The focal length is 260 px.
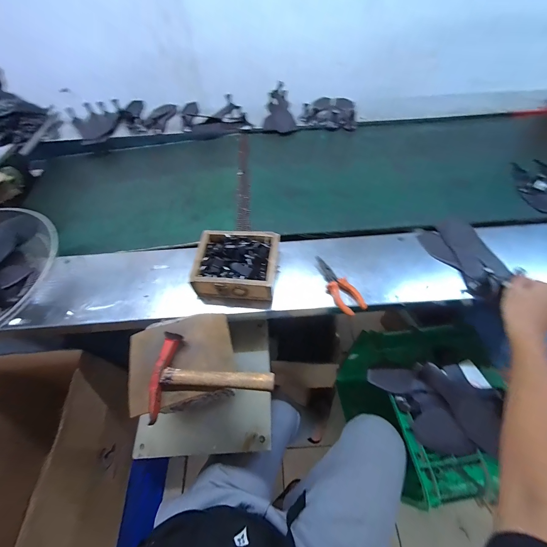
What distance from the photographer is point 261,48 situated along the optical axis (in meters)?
1.63

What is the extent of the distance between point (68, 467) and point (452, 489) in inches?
33.22

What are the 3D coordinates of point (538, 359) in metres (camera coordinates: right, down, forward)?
(0.358, 0.116, 0.349)

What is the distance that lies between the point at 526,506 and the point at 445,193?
2.647 ft

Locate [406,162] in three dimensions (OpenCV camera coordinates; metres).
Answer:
(0.484, -0.401, 0.939)

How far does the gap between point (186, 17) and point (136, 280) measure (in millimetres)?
1693

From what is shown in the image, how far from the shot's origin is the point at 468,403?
1.973 feet

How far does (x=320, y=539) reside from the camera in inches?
18.34

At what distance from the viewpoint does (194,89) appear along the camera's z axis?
170.3 cm

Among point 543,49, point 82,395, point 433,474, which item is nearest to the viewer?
point 433,474

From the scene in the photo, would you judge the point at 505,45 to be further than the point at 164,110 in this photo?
Yes

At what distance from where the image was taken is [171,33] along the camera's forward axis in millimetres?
1502

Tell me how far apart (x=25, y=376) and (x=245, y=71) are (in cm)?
194.3

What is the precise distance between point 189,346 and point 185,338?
0.058 feet

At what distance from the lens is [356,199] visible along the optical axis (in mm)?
811

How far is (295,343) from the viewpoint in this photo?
1.19 meters

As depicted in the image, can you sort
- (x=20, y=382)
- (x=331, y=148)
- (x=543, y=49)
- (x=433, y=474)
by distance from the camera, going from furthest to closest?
(x=543, y=49), (x=331, y=148), (x=20, y=382), (x=433, y=474)

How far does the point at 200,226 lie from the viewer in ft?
2.61

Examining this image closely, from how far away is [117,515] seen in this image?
678mm

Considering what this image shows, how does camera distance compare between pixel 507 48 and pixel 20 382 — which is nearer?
pixel 20 382

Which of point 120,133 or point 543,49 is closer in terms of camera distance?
point 120,133

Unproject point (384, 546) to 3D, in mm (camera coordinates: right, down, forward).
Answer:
(195, 479, 454)

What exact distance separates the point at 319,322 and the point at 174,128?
1.01 m
